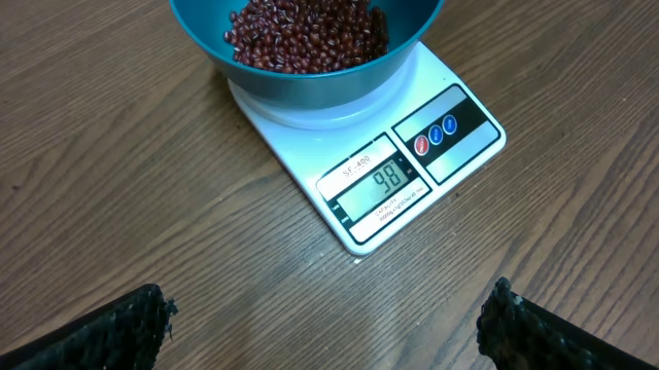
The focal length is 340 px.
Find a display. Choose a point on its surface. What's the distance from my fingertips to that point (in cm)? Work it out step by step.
Where the fingertips would meet: pixel (327, 304), depth ~ 9.5 cm
Display: pixel (383, 181), depth ~ 23.9 cm
Ahead = object depth - fingertip depth = 23.9 - 9.5 = 14.4 cm
Right of the fingertips ~ 3.9 cm
Down from the fingertips ~ -3.7 cm
Straight-line distance = sqrt(ahead**2 + right**2 + down**2) = sqrt(14.4**2 + 3.9**2 + (-3.7)**2) = 15.4 cm
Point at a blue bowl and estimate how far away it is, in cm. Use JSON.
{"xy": [323, 90], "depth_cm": 18.8}
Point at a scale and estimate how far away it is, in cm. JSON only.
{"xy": [402, 142], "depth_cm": 24.7}
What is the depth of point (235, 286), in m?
0.23
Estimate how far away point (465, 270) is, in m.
0.24
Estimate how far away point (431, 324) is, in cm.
22.5
